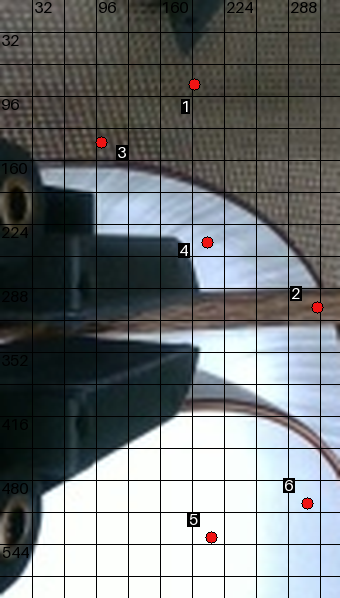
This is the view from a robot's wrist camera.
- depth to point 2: 11.6 centimeters
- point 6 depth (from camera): 17.0 centimeters
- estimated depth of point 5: 18.0 centimeters
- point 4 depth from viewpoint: 19.4 centimeters
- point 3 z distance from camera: 19.5 centimeters
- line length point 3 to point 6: 10.3 centimeters
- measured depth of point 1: 20.3 centimeters
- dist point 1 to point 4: 4.6 centimeters
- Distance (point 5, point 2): 8.5 centimeters
